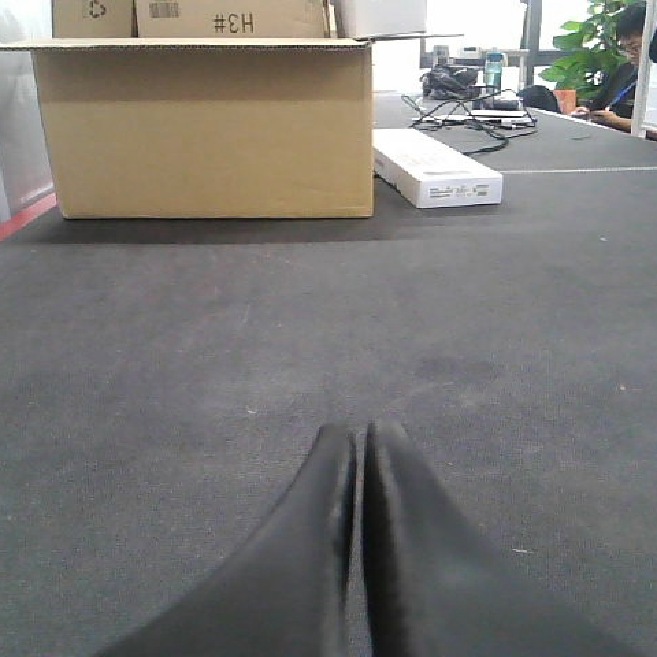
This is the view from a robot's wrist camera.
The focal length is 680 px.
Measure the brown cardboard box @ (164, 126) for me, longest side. 17.3 inches
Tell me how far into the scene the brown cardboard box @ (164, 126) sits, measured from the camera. 36.2 inches
